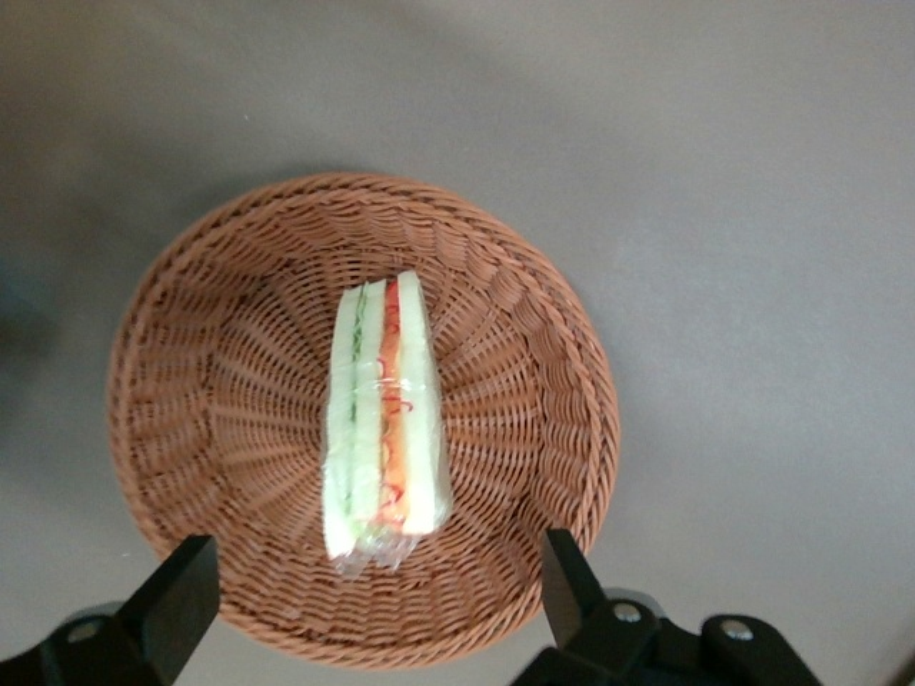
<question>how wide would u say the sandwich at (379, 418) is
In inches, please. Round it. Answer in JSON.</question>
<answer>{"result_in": 2}</answer>
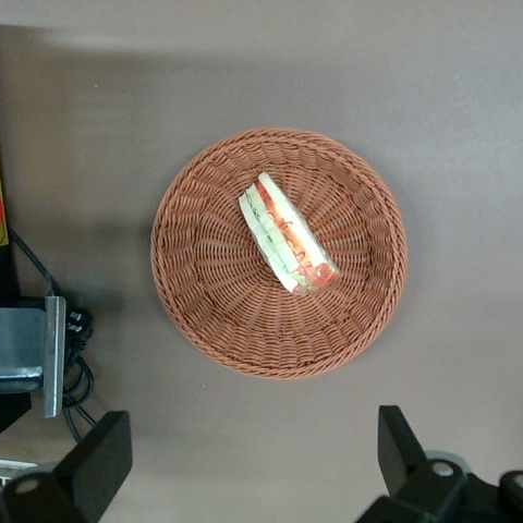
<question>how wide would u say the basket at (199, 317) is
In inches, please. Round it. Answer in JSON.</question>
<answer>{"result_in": 11}</answer>
